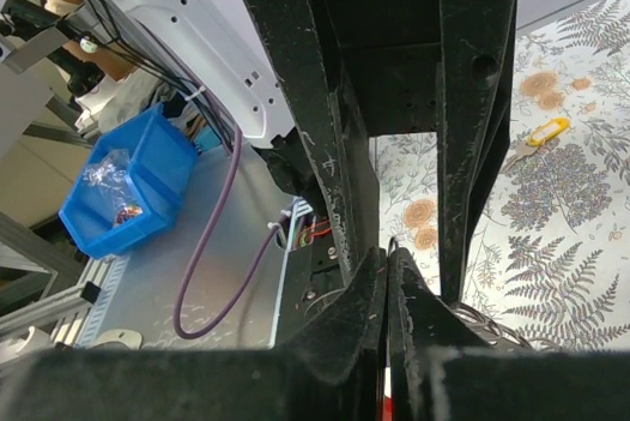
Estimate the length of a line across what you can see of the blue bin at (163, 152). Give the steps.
True size ~ 24.4 cm
Edges: (64, 224), (194, 148)
Size in the image = sqrt((194 - 64)**2 + (224 - 148)**2) = 151 px
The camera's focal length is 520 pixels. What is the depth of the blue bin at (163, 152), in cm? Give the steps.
Distance from the camera = focal length * true size / size in the image = 520 * 24.4 / 151 = 84.0 cm
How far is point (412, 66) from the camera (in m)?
0.187
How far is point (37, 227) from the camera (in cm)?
292.3
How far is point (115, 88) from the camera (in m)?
1.314
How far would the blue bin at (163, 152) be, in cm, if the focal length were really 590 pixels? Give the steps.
Distance from the camera = focal length * true size / size in the image = 590 * 24.4 / 151 = 95.3 cm
